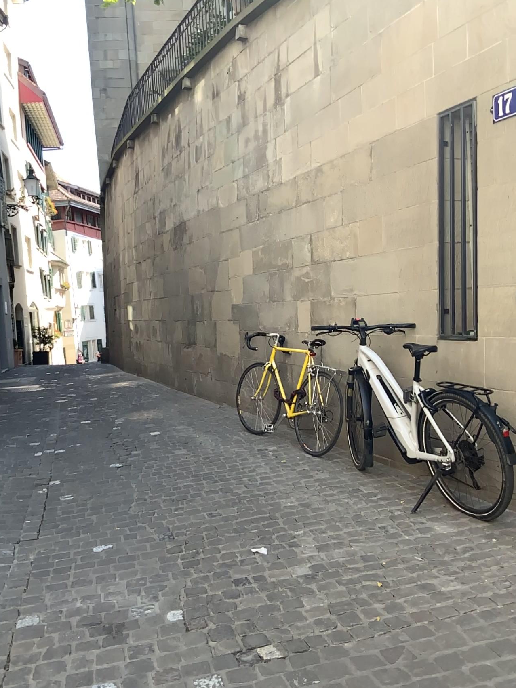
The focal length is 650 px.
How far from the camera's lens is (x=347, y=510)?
3.81 m

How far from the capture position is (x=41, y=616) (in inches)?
110

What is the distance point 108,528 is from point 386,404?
1.88 metres

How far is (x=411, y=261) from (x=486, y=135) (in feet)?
3.21

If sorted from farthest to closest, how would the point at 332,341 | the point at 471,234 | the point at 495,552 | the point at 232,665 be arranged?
the point at 332,341
the point at 471,234
the point at 495,552
the point at 232,665

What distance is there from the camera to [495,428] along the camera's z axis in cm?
340

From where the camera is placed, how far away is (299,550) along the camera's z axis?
329 centimetres

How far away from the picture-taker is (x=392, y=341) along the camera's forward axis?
15.0ft

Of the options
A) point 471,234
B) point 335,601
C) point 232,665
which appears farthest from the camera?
point 471,234

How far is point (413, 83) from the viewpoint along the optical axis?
4.26 m

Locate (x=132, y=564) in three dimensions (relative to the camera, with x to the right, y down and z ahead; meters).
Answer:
(-0.63, 1.11, 3.26)

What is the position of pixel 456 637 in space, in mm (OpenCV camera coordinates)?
(720, 1066, 2375)

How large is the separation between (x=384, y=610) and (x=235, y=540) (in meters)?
1.07

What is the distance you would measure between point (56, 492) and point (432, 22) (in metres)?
4.02

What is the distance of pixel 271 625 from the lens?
2.57 metres

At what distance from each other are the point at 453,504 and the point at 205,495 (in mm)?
1600

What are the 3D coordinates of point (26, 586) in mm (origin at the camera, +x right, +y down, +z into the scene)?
(-1110, 1161, 3104)

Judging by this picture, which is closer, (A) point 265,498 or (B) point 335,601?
(B) point 335,601

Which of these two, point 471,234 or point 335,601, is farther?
point 471,234

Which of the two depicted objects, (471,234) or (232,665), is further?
(471,234)

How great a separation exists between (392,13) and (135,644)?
13.9 ft

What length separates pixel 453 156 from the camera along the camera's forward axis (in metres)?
4.06

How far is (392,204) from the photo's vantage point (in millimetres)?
4549
